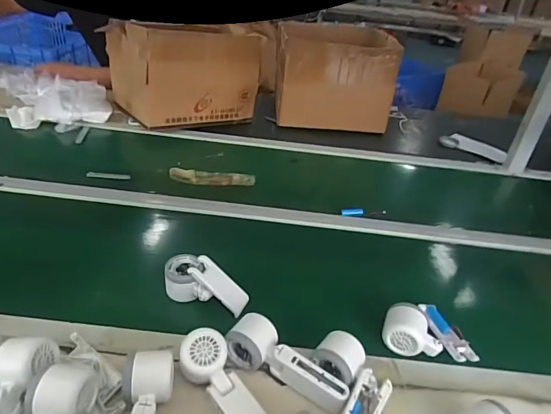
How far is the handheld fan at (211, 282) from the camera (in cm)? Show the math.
Endpoints: (164, 273), (249, 296)
Physical size: about 13.5 cm
Size in the image = sqrt((249 - 164)^2 + (296 - 273)^2) = 88 px
Focal length: about 400 px
Distance from the camera = focal length * physical size / size in the image = 400 * 13.5 / 88 = 61.4 cm
